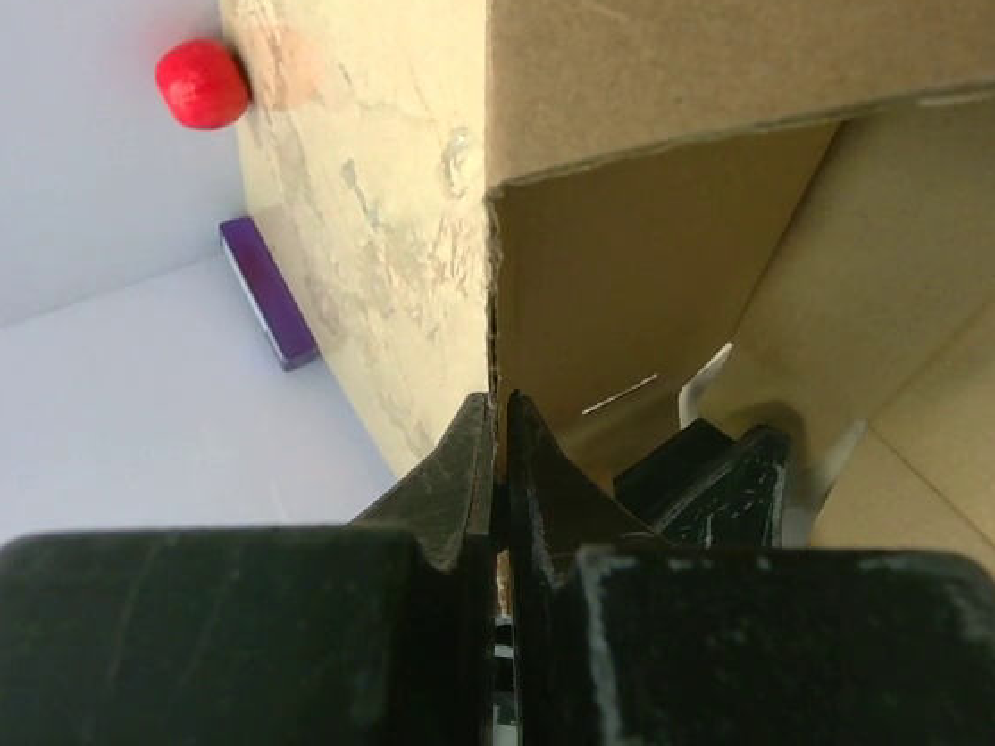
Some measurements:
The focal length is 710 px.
The width across the red ball works out to 6.7 cm.
